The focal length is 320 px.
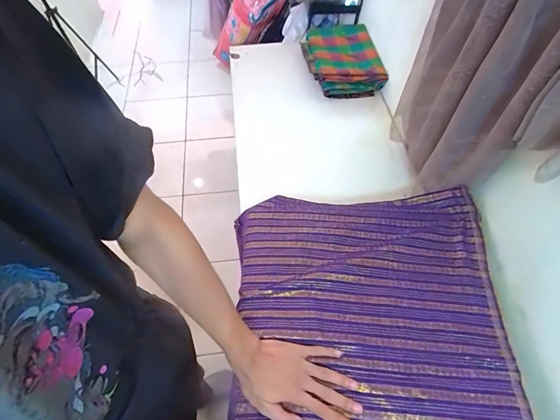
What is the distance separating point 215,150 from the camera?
7.276 feet

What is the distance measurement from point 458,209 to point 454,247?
87 millimetres

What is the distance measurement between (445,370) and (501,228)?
1.127ft

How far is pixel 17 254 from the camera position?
0.215 meters

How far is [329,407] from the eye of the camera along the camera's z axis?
48.4 cm

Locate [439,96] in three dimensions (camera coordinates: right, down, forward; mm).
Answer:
(319, -228, 642)

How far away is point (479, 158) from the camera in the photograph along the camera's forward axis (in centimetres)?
58.8

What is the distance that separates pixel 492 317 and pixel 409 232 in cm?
19.9

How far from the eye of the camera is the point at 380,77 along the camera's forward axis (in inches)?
39.48

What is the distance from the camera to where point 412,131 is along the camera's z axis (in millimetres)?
800

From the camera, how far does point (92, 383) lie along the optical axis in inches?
11.67

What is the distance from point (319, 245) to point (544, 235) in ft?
1.472

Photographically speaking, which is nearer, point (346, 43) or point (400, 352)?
point (400, 352)

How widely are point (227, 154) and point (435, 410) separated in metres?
1.928

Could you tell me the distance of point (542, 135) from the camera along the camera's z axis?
0.467 metres

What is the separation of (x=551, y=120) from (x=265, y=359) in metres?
0.532

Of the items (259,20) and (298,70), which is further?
(259,20)

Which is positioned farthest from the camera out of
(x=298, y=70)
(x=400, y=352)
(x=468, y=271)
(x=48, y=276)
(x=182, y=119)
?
(x=182, y=119)

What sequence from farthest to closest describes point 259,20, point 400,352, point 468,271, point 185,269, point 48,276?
point 259,20 → point 468,271 → point 400,352 → point 185,269 → point 48,276

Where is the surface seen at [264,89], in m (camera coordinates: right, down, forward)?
(-0.058, -0.436, 1.159)

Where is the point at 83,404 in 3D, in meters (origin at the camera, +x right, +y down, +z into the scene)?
(-0.173, 0.171, 0.283)

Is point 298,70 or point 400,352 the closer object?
point 400,352

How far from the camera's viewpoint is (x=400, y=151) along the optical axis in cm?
87.6
